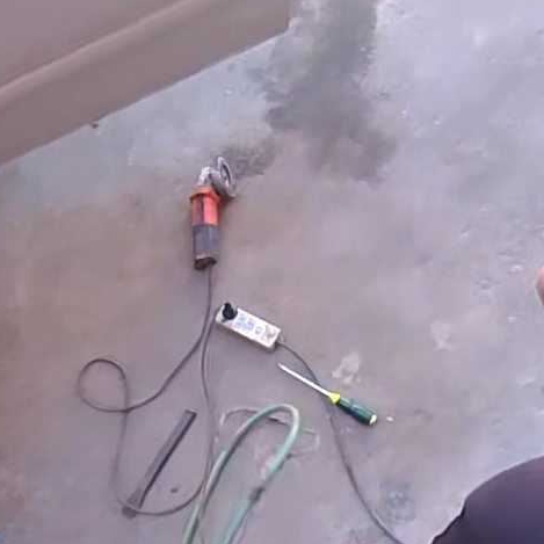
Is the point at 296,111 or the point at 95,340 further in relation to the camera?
the point at 296,111

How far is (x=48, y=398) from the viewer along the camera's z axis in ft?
5.021

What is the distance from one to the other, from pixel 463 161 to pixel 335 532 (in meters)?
0.999

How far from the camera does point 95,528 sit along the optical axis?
1393mm

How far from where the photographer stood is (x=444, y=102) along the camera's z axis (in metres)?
1.886

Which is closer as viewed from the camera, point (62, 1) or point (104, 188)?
point (62, 1)

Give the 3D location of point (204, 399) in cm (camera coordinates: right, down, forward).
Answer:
(-14.5, 27.6, 149.3)

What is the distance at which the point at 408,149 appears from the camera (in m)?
1.835

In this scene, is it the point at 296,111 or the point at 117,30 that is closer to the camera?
the point at 117,30

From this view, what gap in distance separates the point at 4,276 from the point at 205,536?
2.592 ft

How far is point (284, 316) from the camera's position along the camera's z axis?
1562 mm

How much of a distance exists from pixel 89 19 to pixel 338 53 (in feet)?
2.823

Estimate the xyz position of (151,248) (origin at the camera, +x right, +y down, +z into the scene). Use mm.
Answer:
(-299, -58, 1703)

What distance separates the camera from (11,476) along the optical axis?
57.21 inches

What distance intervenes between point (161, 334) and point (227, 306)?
167mm

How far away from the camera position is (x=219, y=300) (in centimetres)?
160.2

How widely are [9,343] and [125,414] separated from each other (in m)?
0.338

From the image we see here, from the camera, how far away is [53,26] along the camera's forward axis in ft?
4.778

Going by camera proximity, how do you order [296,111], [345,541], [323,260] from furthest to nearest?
[296,111], [323,260], [345,541]

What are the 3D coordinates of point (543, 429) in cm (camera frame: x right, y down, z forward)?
(57.4, 33.3, 143.1)

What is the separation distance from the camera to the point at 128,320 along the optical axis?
1581 mm

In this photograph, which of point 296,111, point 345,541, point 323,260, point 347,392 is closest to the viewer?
point 345,541

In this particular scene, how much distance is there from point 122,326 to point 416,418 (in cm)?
68.9
